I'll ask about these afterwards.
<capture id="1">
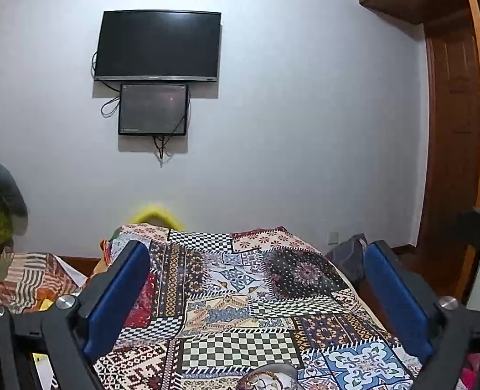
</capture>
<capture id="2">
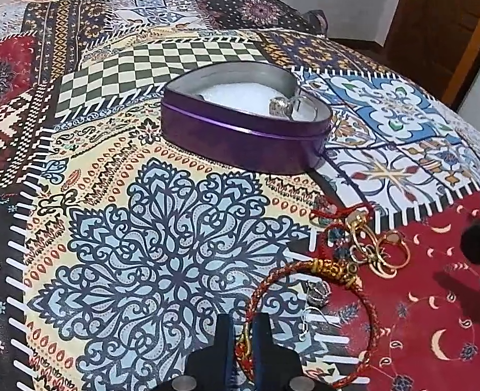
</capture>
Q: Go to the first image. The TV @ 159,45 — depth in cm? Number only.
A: 137
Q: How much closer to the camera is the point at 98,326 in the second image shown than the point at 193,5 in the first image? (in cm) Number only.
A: 130
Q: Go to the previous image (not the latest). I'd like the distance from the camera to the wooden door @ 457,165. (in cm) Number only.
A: 160
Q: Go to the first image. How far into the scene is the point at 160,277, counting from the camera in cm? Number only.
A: 79
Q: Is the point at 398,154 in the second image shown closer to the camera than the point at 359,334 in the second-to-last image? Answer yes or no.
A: Yes.
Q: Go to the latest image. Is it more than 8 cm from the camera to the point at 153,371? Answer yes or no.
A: Yes.
